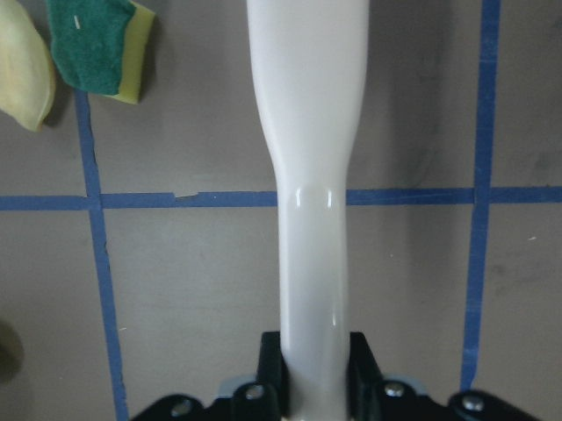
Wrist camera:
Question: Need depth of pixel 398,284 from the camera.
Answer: 10 in

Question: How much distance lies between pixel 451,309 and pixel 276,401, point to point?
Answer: 7 in

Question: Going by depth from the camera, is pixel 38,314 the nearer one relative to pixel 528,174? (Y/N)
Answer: N

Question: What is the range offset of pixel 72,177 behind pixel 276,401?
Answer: 6 in

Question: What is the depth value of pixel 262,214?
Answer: 10 in

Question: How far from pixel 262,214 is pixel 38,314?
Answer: 7 in

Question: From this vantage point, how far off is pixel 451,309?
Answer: 10 in

